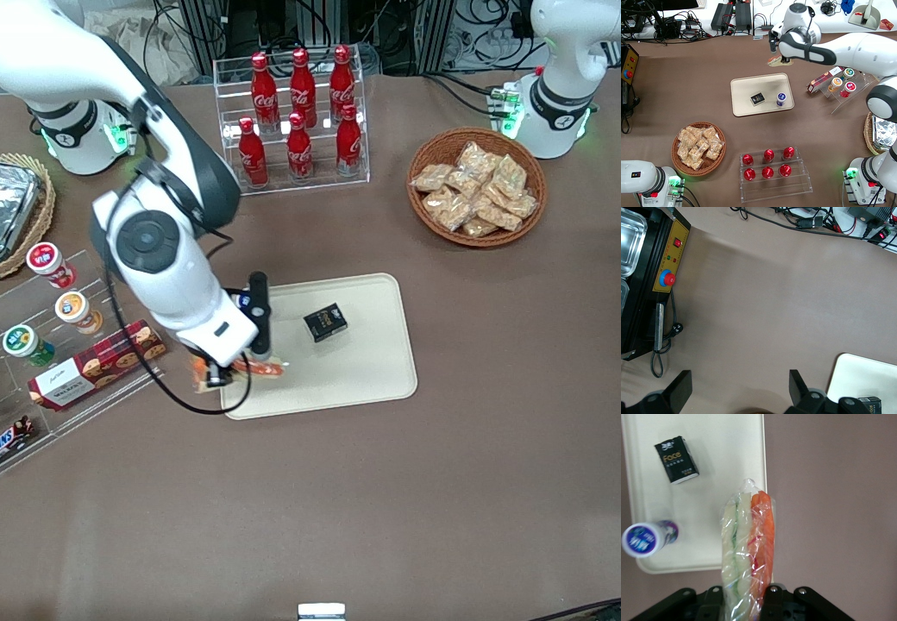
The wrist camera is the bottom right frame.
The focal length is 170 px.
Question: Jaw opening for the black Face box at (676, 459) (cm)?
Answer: Approximately 5.1 cm.

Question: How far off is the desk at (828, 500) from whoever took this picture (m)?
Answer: Approximately 0.370 m.

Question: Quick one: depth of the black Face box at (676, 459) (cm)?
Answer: Approximately 29.7 cm.

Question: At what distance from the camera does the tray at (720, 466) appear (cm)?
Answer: Approximately 34.0 cm.

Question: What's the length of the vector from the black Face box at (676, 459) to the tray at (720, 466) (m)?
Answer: Approximately 0.082 m.

